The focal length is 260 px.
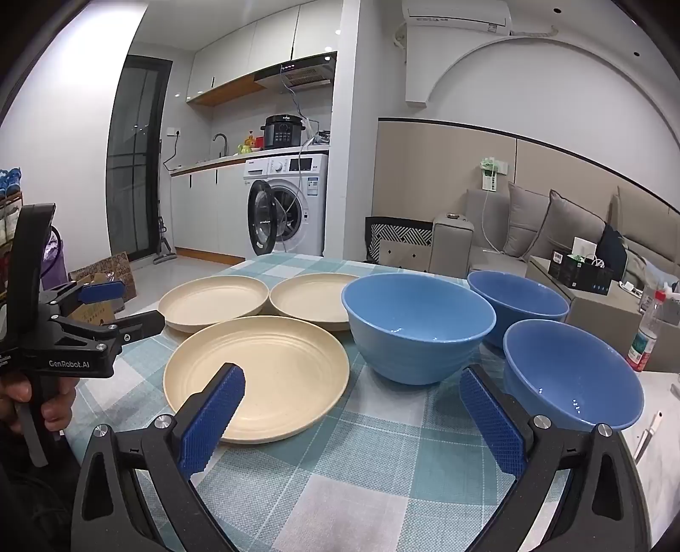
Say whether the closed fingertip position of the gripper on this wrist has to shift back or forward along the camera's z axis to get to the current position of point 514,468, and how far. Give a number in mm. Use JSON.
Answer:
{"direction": "back", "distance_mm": 73}

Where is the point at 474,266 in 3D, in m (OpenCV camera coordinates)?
(0.560, -0.129, 1.102)

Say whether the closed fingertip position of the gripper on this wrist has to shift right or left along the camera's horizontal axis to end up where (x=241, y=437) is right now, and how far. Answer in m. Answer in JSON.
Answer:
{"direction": "left", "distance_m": 0.085}

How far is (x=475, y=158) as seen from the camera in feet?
4.971

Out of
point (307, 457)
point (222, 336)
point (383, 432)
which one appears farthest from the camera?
point (222, 336)

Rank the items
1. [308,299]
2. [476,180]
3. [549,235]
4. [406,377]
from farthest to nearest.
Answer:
[476,180] > [549,235] > [308,299] > [406,377]

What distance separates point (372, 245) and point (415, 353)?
1.852 meters

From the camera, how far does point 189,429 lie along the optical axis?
6.0cm

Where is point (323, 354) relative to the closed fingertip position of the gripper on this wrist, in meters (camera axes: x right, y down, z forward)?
(-0.035, 0.033, 0.164)

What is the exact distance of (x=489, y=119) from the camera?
1.378m

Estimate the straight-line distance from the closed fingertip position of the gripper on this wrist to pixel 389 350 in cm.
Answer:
9.2

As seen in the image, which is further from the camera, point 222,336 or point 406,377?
point 222,336

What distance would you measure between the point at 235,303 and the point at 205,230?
80.16 inches

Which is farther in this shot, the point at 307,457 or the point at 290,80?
the point at 290,80

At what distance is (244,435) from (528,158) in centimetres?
209.0

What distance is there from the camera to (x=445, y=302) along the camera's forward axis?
1.070ft

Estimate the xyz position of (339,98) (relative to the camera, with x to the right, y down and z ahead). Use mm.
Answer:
(-76, -1143, 1209)

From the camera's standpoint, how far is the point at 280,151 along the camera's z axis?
146.9cm

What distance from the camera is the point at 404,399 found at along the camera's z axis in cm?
25.0

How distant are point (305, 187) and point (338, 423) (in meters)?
1.465

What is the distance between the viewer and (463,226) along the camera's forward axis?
1.064 metres

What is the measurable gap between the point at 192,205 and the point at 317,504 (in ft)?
8.282

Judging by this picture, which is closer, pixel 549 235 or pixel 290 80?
pixel 549 235

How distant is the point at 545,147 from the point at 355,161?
4.617 feet

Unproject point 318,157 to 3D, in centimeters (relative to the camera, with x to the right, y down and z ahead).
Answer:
(-19.5, -79.6, 136.5)

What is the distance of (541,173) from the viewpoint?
1.353 m

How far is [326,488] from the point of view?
15.4cm
